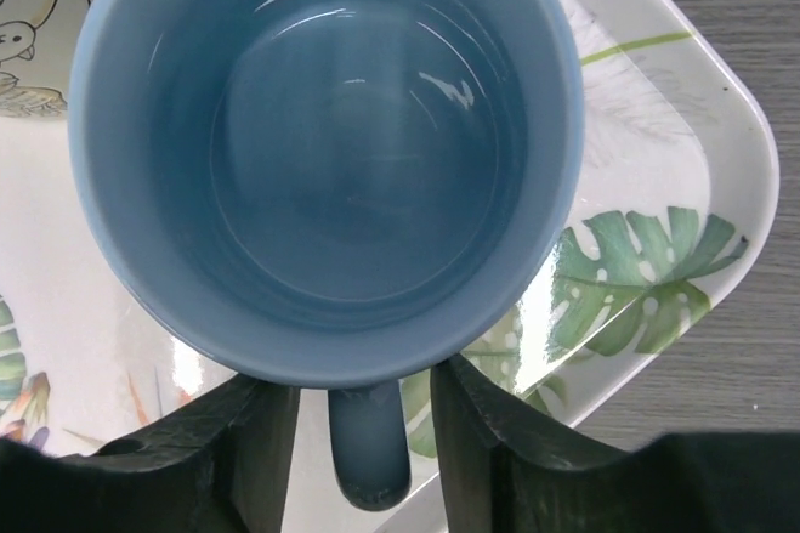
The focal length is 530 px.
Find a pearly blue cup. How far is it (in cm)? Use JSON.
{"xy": [328, 139], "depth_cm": 12.7}
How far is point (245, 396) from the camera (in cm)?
10.1
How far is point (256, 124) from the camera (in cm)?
12.4
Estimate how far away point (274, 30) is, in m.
0.122
